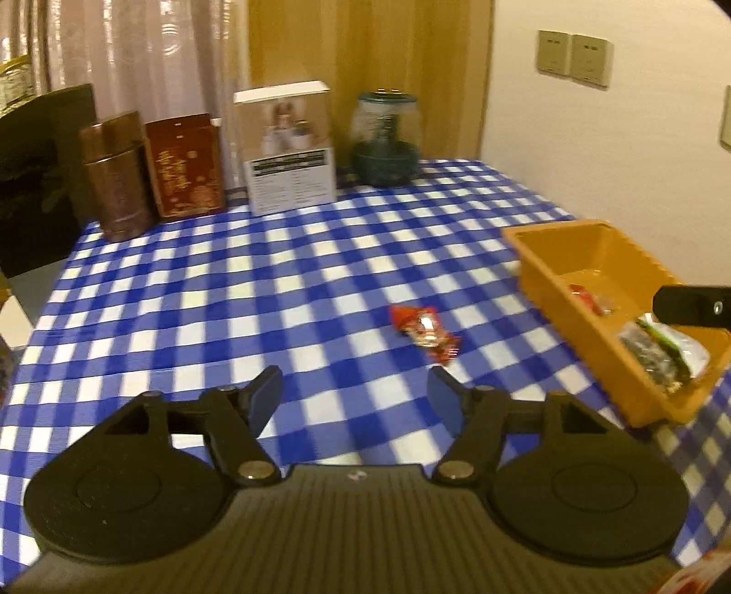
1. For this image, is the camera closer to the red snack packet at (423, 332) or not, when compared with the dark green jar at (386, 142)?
Yes
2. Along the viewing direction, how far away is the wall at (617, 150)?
Around 39.5 cm.
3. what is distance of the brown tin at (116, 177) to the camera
About 39.7 cm.
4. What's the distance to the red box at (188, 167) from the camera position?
Looks like 44.7 cm.
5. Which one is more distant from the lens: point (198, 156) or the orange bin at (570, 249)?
I think point (198, 156).
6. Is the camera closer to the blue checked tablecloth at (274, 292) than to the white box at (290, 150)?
Yes
